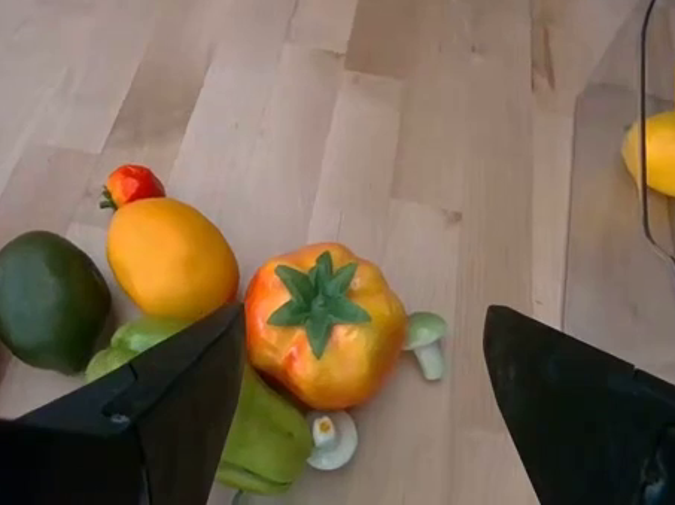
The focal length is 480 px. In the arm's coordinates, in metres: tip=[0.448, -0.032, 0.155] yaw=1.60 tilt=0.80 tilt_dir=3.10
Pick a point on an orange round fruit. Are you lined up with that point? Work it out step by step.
Orange round fruit: pixel (170, 256)
Going straight down, the gripper lands at: (332, 399)
Error right in the image ≈ -0.077 m
Error up in the image ≈ 0.063 m
Image right, in the arm's axes = (cos(yaw), sin(yaw)) = (cos(1.60), sin(1.60)) = (-0.029, 1.000)
Image up, in the arm's axes = (-sin(yaw), cos(yaw)) = (-1.000, -0.029)
Move = error right · image right + error up · image up = -0.077 · (-0.029, 1.000) + 0.063 · (-1.000, -0.029) = (-0.061, -0.079) m
Target = tip + move = (0.448, -0.032) + (-0.061, -0.079) = (0.387, -0.111) m
Length of the move = √((-0.061)² + (-0.079)²) = 0.100 m
Lined up (within 0.02 m)? 0.100 ≥ 0.02, so no
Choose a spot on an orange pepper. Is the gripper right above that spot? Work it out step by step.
Orange pepper: pixel (322, 324)
Going straight down, the gripper lands at: (332, 399)
Error right in the image ≈ -0.005 m
Error up in the image ≈ 0.029 m
Image right, in the arm's axes = (cos(yaw), sin(yaw)) = (cos(1.60), sin(1.60)) = (-0.029, 1.000)
Image up, in the arm's axes = (-sin(yaw), cos(yaw)) = (-1.000, -0.029)
Move = error right · image right + error up · image up = -0.005 · (-0.029, 1.000) + 0.029 · (-1.000, -0.029) = (-0.029, -0.006) m
Target = tip + move = (0.448, -0.032) + (-0.029, -0.006) = (0.419, -0.038) m
Length of the move = √((-0.029)² + (-0.006)²) = 0.030 m
Lined up (within 0.02 m)? 0.030 ≥ 0.02, so no
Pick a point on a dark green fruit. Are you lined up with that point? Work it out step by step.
Dark green fruit: pixel (46, 300)
Going straight down, the gripper lands at: (332, 399)
Error right in the image ≈ -0.135 m
Error up in the image ≈ 0.043 m
Image right, in the arm's axes = (cos(yaw), sin(yaw)) = (cos(1.60), sin(1.60)) = (-0.029, 1.000)
Image up, in the arm's axes = (-sin(yaw), cos(yaw)) = (-1.000, -0.029)
Move = error right · image right + error up · image up = -0.135 · (-0.029, 1.000) + 0.043 · (-1.000, -0.029) = (-0.039, -0.136) m
Target = tip + move = (0.448, -0.032) + (-0.039, -0.136) = (0.409, -0.168) m
Length of the move = √((-0.039)² + (-0.136)²) = 0.141 m
Lined up (within 0.02 m)? 0.141 ≥ 0.02, so no
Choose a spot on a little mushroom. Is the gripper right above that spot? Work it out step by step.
Little mushroom: pixel (425, 338)
Going straight down, the gripper lands at: (332, 399)
Error right in the image ≈ 0.051 m
Error up in the image ≈ 0.034 m
Image right, in the arm's axes = (cos(yaw), sin(yaw)) = (cos(1.60), sin(1.60)) = (-0.029, 1.000)
Image up, in the arm's axes = (-sin(yaw), cos(yaw)) = (-1.000, -0.029)
Move = error right · image right + error up · image up = 0.051 · (-0.029, 1.000) + 0.034 · (-1.000, -0.029) = (-0.035, 0.050) m
Target = tip + move = (0.448, -0.032) + (-0.035, 0.050) = (0.413, 0.018) m
Length of the move = √((-0.035)² + 0.050²) = 0.061 m
Lined up (within 0.02 m)? 0.061 ≥ 0.02, so no
